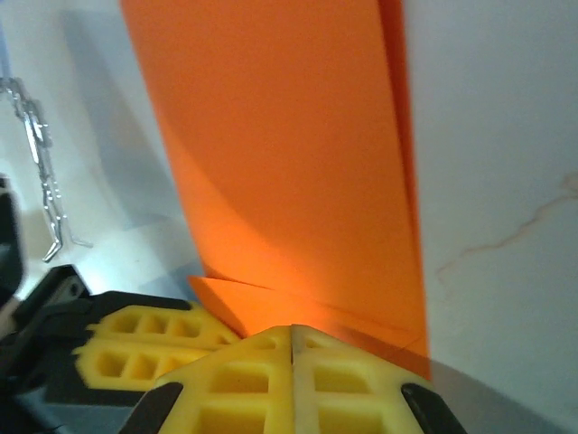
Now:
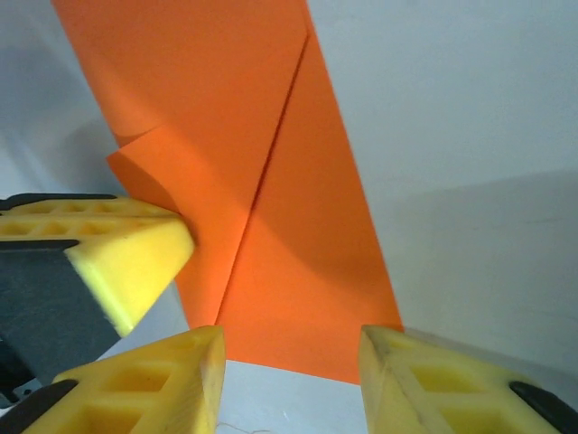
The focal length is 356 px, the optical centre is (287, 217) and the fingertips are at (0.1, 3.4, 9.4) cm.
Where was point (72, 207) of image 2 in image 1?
[155, 320]
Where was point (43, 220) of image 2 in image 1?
[133, 349]
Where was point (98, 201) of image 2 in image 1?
[177, 312]
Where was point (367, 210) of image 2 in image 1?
out of view
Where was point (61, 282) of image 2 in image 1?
out of view
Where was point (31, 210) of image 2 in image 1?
[118, 324]
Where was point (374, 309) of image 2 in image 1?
out of view
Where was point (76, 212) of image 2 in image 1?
[159, 333]
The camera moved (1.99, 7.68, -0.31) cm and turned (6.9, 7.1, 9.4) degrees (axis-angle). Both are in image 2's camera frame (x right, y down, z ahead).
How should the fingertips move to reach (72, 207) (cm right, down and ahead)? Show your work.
Same point in image 1: (155, 320)
Lens distortion: small
Without the rotation = (155, 320) rotated by (-6.9, -7.1, -9.4) degrees = (119, 402)
Parallax in y = 402 - 207 = 195 px
Pixels from centre = 402 - 217 = 185 px
Depth = (focal length · move down - pixels from centre · move ahead) / parallax = (356 · 7.68 - 185 · (-0.31)) / 195 = (2734.08 - (-57.35)) / 195 = 2791.43 / 195 = 14.3 cm
Right of the camera = (x - centre x) · depth / focal length = (72 - 287) · 14.3 / 356 = -8.6 cm
Down from the camera = (y - centre y) · depth / focal length = (207 - 217) · 14.3 / 356 = -0.4 cm
From the fingertips = (right, down, depth) - fingertips = (-8.6, -0.4, 14.3) - (0.1, 3.4, 9.4) = (-8.7, -3.8, 4.9) cm
Would closing now pinch that exact spot? no
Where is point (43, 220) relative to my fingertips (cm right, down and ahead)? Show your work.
Same point in image 1: (133, 349)
Lens distortion: small
Without the rotation = (133, 349) rotated by (-6.9, -7.1, -9.4) degrees = (97, 442)
Parallax in y = 442 - 220 = 222 px
Pixels from centre = 442 - 217 = 225 px
Depth = (focal length · move down - pixels from centre · move ahead) / parallax = (356 · 7.68 - 225 · (-0.31)) / 222 = (2734.08 - (-69.75)) / 222 = 2803.83 / 222 = 12.6 cm
Right of the camera = (x - centre x) · depth / focal length = (43 - 287) · 12.6 / 356 = -8.6 cm
Down from the camera = (y - centre y) · depth / focal length = (220 - 217) · 12.6 / 356 = 0.1 cm
From the fingertips = (right, down, depth) - fingertips = (-8.6, 0.1, 12.6) - (0.1, 3.4, 9.4) = (-8.7, -3.3, 3.2) cm
Would closing now pinch that exact spot? no
